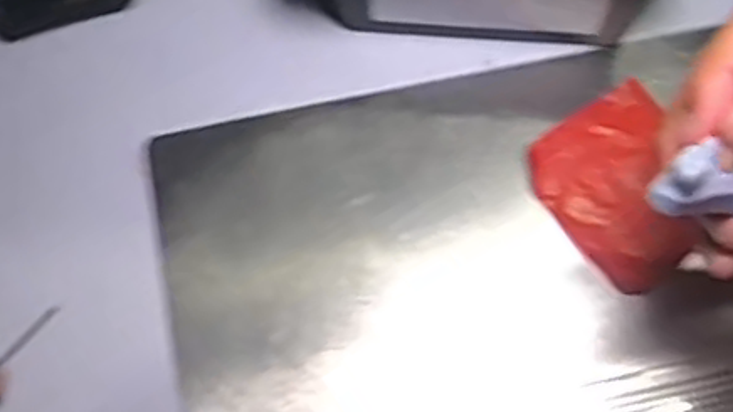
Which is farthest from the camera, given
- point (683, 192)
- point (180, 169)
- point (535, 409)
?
point (180, 169)

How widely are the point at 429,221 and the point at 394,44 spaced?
8.6 cm

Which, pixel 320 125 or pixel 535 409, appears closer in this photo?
pixel 535 409

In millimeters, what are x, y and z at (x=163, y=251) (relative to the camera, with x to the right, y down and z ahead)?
(-86, 19, 408)

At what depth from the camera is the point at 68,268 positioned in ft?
1.330

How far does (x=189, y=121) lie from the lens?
428mm

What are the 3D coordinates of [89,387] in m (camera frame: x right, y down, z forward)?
(-0.111, 0.073, 0.386)

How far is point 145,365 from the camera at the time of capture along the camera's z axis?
0.390m

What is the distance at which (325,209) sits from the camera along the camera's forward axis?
415 millimetres

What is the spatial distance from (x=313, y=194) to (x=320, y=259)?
32 mm

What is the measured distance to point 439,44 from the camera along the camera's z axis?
0.444m

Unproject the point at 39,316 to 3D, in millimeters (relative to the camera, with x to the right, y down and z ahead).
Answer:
(-135, 46, 398)

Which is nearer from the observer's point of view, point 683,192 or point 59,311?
point 683,192

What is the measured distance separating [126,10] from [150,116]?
57mm

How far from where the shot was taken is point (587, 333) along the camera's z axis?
1.300ft

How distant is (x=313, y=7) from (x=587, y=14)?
0.123m

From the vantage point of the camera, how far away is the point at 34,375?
1.269 ft

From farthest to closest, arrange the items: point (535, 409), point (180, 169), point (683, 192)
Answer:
1. point (180, 169)
2. point (535, 409)
3. point (683, 192)

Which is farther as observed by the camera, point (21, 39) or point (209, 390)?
point (21, 39)

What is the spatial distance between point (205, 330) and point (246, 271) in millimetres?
30

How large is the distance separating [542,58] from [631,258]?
10.7cm

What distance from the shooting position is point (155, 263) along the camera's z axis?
40.6 centimetres

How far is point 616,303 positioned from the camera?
39.8 cm
